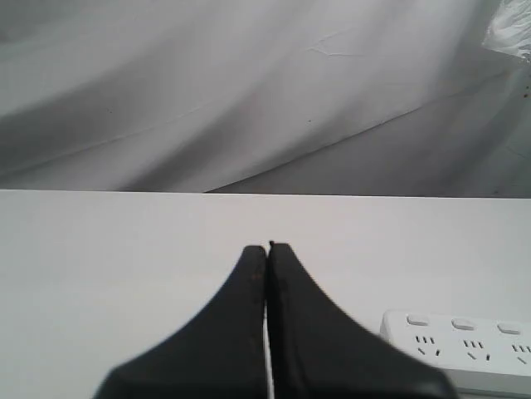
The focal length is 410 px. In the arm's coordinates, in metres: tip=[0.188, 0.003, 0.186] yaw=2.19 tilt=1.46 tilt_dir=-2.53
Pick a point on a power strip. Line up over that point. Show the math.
Power strip: pixel (465, 342)
Spot straight below the gripper: below the picture
Error right in the picture ≈ 0.185 m
Error up in the picture ≈ 0.165 m
Picture right, in the arm's axes = (cos(yaw), sin(yaw)) = (cos(2.19), sin(2.19)) = (-0.580, 0.814)
Picture up, in the arm's axes = (-sin(yaw), cos(yaw)) = (-0.814, -0.580)
Move = error right × picture right + error up × picture up = 0.185 × (-0.580, 0.814) + 0.165 × (-0.814, -0.580) = (-0.242, 0.055) m
New position = tip + move = (0.188, 0.003) + (-0.242, 0.055) = (-0.054, 0.058) m
Length of the move = √((-0.242)² + 0.055²) = 0.248 m
Lined up before the move (within 0.02 m)? 0.248 ≥ 0.02, so no
